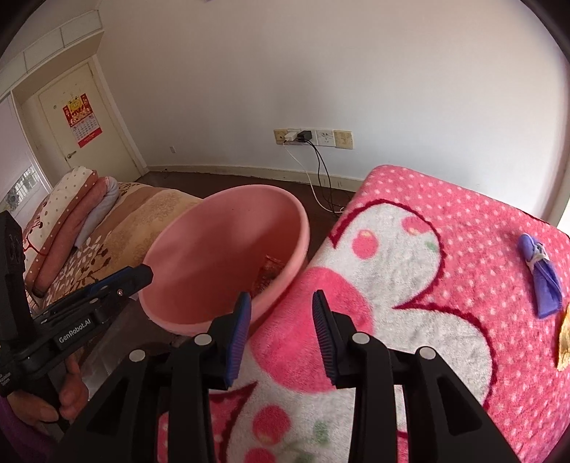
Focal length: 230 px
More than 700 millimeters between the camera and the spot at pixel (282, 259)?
no
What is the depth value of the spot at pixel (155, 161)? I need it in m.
2.312 meters
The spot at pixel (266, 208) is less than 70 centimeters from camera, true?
yes
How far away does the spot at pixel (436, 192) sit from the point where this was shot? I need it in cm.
23.7 centimeters
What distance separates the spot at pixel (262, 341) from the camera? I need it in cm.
16.5 centimeters
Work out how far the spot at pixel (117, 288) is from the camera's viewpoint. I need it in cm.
12.8 centimeters
